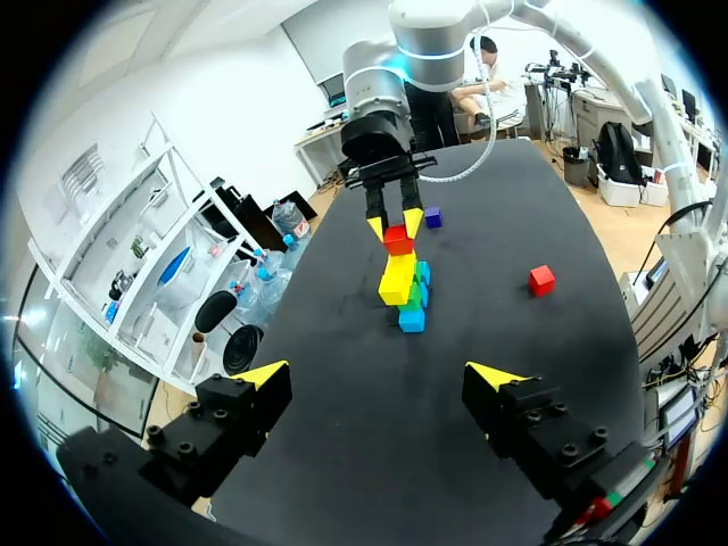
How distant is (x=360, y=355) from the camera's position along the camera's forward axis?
1.181 ft

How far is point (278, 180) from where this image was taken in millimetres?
2410

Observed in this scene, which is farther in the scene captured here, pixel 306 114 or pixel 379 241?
pixel 306 114

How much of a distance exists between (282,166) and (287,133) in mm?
462

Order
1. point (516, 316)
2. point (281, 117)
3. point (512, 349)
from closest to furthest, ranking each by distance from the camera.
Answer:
point (512, 349), point (516, 316), point (281, 117)

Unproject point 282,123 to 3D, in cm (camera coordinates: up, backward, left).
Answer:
(187.4, -230.2, 112.1)

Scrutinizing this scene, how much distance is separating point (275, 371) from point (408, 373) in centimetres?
25.4

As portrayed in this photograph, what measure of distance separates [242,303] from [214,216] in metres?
0.906

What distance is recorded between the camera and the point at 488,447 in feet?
0.666

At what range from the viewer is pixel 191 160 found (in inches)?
41.86

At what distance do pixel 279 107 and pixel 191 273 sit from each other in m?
2.328

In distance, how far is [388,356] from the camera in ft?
1.118

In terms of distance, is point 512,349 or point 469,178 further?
point 469,178

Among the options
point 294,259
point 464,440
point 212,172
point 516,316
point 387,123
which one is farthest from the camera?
point 212,172

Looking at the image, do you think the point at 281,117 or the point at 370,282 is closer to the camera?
the point at 370,282

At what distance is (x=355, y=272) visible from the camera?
19.26 inches

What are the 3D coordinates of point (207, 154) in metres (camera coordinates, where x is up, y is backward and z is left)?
(1.158, -1.604, 1.564)

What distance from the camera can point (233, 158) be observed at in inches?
73.58

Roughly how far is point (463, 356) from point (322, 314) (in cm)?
27.1

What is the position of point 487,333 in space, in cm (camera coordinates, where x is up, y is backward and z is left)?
(-7.7, -30.0, -15.5)

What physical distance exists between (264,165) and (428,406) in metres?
2.715

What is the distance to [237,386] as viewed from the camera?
0.069 meters

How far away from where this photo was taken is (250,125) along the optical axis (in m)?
1.948
